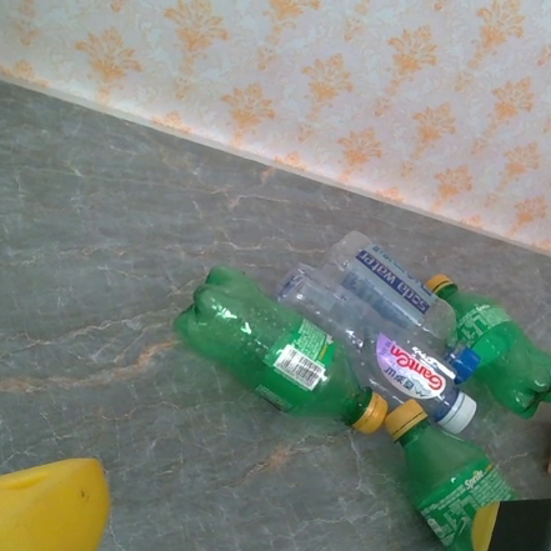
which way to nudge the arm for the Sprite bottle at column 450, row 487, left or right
Right.
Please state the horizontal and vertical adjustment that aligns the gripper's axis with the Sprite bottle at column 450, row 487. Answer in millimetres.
Right by 70 mm, then down by 177 mm.
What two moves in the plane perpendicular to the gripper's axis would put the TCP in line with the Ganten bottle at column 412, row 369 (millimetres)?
Right by 51 mm, then down by 134 mm.
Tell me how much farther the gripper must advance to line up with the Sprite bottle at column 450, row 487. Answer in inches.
6.6 in.
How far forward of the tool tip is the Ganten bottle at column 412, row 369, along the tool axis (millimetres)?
240 mm.
